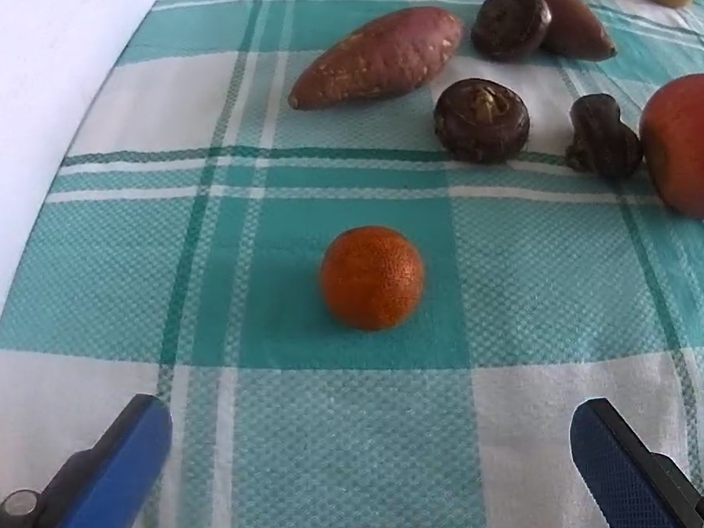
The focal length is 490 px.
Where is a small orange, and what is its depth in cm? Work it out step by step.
Position in the image: (372, 278)
Endpoints: (319, 278), (424, 278)
Span in the image = 424 - 319 = 105 px
Actual span ≈ 3.2 cm
Distance from the camera = focal length * actual span / span in the image = 490 * 3.2 / 105 = 14.9 cm
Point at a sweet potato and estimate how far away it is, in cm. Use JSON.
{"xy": [403, 49], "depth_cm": 20.0}
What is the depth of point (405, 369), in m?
0.151
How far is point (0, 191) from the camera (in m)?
0.150
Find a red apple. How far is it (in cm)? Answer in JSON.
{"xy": [703, 126], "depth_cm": 15.7}
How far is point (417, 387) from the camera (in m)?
0.148
